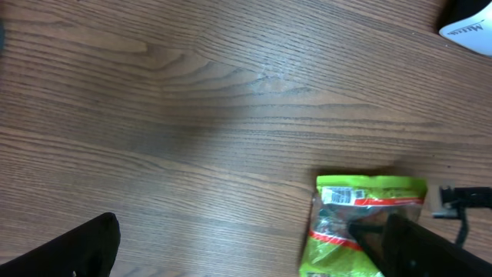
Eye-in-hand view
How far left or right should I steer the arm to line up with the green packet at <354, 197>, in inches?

6 inches to the right, more or less.

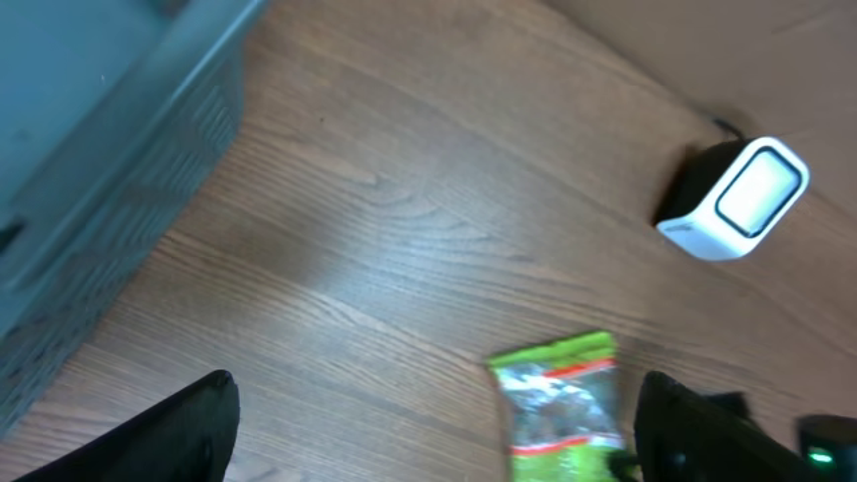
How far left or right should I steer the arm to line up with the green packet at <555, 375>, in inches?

5 inches to the right, more or less.

